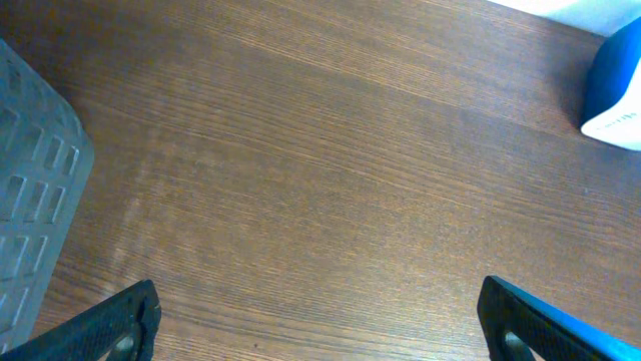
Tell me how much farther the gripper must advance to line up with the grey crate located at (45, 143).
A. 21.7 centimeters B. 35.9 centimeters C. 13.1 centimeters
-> C
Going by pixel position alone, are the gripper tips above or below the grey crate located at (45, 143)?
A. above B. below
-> B
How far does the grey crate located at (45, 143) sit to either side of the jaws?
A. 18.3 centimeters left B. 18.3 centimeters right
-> A
